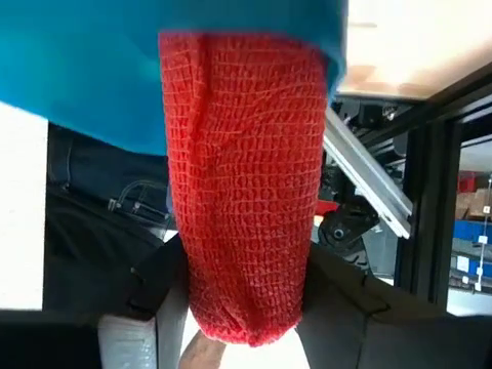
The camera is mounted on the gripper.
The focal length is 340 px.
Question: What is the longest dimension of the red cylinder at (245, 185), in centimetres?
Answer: 7.5 centimetres

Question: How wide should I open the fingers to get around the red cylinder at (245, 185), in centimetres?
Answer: 3.8 centimetres

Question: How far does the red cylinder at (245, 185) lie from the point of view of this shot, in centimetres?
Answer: 8.0 centimetres

